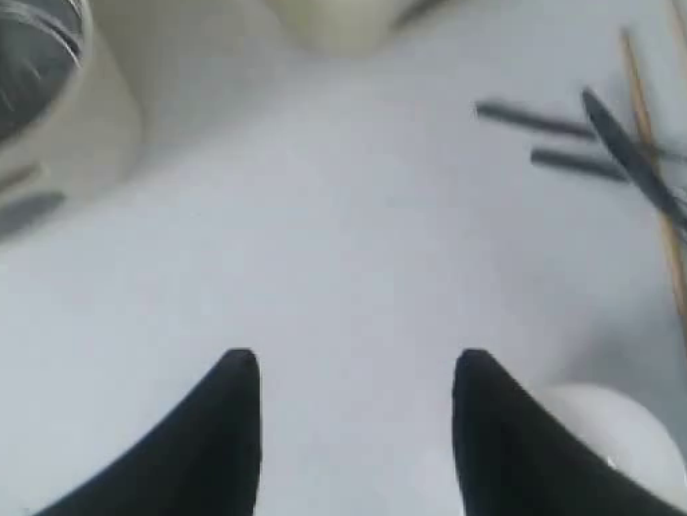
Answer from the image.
Q: Camera distance of point 225,436?
A: 8.9 centimeters
B: 5.9 centimeters
C: 3.9 centimeters
A: A
Q: Tell me how far into the scene point 72,383 sits, measured from the camera.
A: 35.5 centimeters
B: 18.4 centimeters
A: A
Q: What's the distance from my viewpoint to point 256,67?
A: 38.7 centimeters
B: 24.6 centimeters
A: A
Q: Tell me the distance from the viewpoint to point 32,43.
A: 36.6 centimeters
B: 11.8 centimeters
C: 6.7 centimeters
D: 20.8 centimeters
A: A
